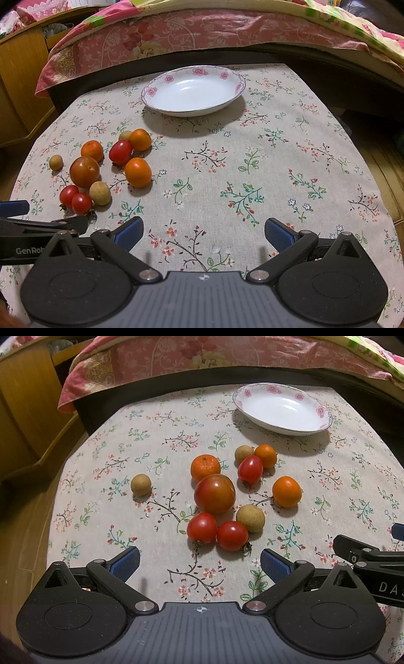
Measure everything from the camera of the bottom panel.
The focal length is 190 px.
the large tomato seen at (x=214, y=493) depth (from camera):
17.9 cm
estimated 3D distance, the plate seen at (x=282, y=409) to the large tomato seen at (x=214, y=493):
25.5 cm
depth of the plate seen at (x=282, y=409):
30.1 cm
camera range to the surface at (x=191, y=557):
18.0 cm
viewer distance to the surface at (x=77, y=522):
21.1 cm
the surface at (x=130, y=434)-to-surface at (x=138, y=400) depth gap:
7.9 cm
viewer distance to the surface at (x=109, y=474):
25.3 cm
